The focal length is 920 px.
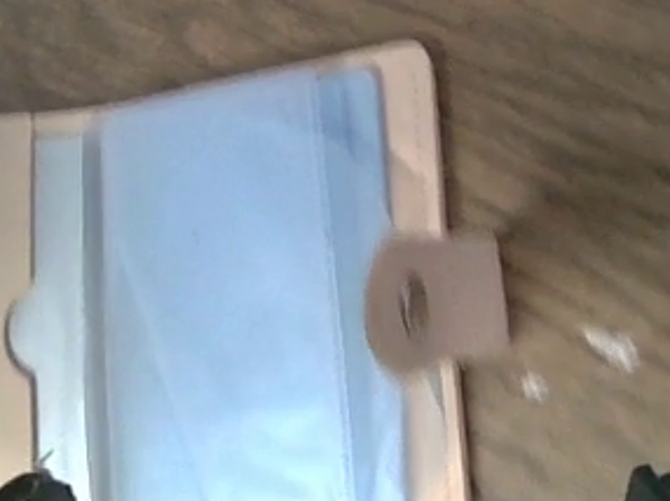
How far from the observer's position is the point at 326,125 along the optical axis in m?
0.186

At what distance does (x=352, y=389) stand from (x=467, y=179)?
47 millimetres

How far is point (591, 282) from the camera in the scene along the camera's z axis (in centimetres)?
17.0

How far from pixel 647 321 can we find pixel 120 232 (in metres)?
0.117

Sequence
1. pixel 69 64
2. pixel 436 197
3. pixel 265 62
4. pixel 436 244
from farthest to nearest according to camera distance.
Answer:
1. pixel 69 64
2. pixel 265 62
3. pixel 436 197
4. pixel 436 244

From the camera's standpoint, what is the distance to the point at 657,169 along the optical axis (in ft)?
0.545

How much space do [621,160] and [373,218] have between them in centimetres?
4.8

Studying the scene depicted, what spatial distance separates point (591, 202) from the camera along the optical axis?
0.171m

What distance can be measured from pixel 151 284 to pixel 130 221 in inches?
0.72

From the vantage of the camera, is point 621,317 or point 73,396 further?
point 73,396

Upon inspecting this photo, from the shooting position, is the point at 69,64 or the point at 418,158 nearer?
the point at 418,158

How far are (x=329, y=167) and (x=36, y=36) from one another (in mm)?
98

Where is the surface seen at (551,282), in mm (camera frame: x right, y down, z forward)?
(41, 6, 173)

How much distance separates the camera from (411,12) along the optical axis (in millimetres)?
189

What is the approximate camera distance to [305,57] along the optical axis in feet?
0.653

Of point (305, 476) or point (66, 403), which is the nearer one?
point (305, 476)

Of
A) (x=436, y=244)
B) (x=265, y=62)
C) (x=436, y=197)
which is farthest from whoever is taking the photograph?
(x=265, y=62)

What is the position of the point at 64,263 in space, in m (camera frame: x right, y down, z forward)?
(-0.065, 0.003, 0.221)

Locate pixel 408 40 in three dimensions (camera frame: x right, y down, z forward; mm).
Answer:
(15, -43, 186)

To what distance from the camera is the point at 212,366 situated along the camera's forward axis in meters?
0.189

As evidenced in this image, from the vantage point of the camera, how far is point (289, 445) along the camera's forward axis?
0.181 m

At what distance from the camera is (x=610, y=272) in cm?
16.8

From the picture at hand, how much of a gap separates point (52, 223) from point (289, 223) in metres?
0.071
